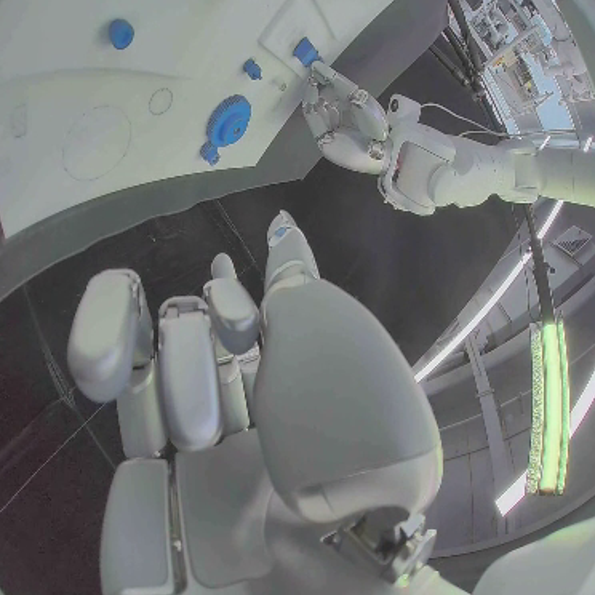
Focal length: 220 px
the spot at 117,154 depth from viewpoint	13.8 centimetres
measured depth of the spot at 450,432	208.3 centimetres
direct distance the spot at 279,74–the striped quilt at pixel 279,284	Not found
